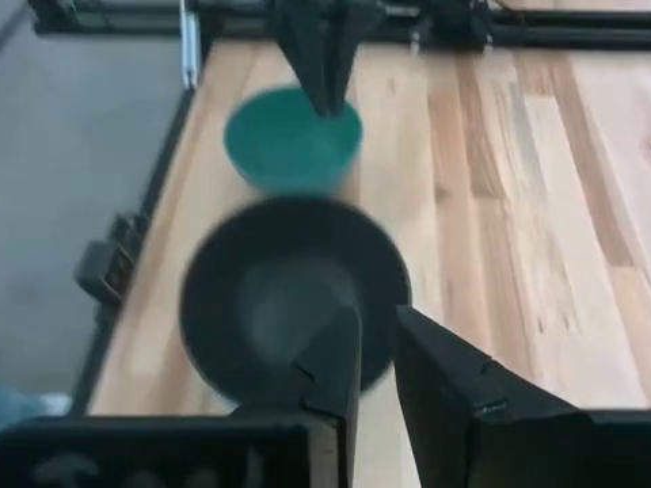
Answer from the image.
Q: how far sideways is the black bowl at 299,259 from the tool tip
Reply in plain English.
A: Centering the tool tip on the black bowl at 299,259 calls for a sideways translation of 0.037 meters left.
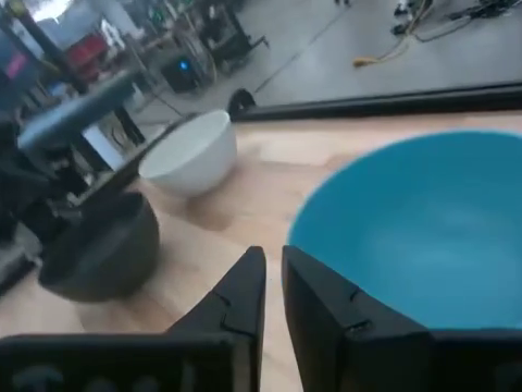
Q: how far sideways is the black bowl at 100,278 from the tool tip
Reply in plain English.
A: Centering the tool tip on the black bowl at 100,278 calls for a sideways translation of 0.148 meters left.
